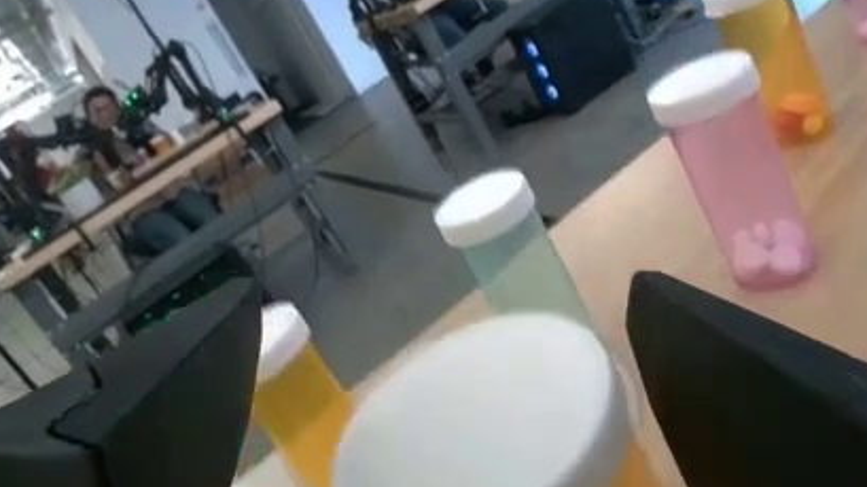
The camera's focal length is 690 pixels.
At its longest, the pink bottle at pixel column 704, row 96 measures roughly 67 mm.
